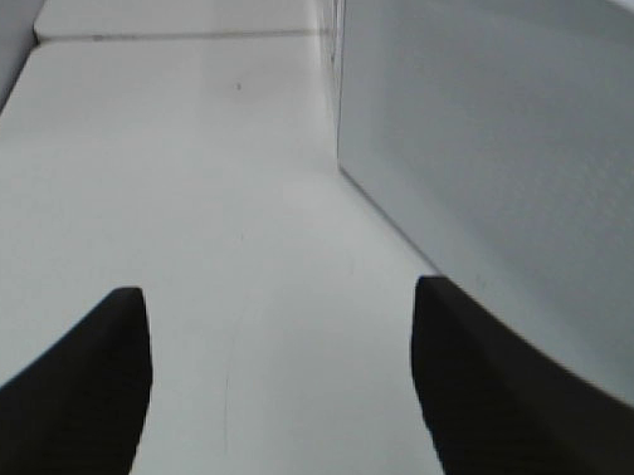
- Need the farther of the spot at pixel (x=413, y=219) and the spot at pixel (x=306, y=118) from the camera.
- The spot at pixel (x=306, y=118)
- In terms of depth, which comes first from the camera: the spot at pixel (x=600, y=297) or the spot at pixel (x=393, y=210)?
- The spot at pixel (x=600, y=297)
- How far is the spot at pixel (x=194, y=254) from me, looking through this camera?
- 48.6 cm
